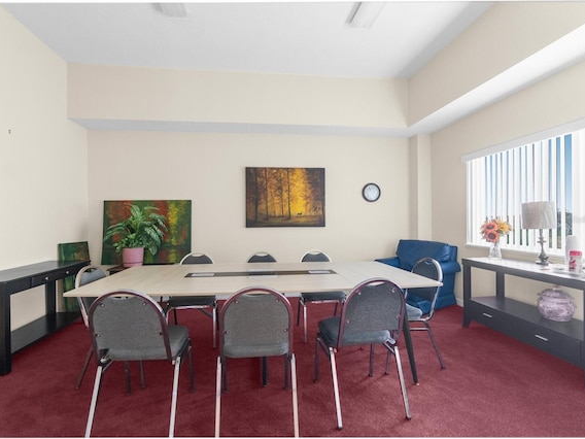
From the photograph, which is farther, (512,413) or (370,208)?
(370,208)

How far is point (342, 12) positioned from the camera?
10.3ft

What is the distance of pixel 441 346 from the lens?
3142 millimetres

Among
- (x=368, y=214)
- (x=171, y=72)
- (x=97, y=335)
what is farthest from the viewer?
(x=368, y=214)

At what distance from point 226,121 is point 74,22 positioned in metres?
2.00

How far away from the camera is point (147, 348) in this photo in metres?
1.82

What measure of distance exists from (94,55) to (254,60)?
217 cm

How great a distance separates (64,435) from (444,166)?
5.54 m

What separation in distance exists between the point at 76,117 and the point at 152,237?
2021mm

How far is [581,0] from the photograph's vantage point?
7.76ft

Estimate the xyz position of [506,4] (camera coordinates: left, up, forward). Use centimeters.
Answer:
(-211, 213, 298)

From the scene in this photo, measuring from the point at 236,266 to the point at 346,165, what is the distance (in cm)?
299

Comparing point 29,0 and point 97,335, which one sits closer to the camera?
point 97,335

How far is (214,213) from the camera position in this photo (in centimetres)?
486

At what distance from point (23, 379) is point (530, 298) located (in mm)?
5230

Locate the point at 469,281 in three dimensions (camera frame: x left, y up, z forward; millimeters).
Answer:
(-2168, -766, 3679)

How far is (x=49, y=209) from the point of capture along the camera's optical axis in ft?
12.1

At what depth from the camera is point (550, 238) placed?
3.40m

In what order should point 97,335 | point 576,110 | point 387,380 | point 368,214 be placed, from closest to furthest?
point 97,335 → point 387,380 → point 576,110 → point 368,214

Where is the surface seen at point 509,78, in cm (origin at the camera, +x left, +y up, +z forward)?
(-233, 152, 324)

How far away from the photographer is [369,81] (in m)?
4.65

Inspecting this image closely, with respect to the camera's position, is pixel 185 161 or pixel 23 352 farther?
pixel 185 161

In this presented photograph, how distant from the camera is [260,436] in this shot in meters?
1.82
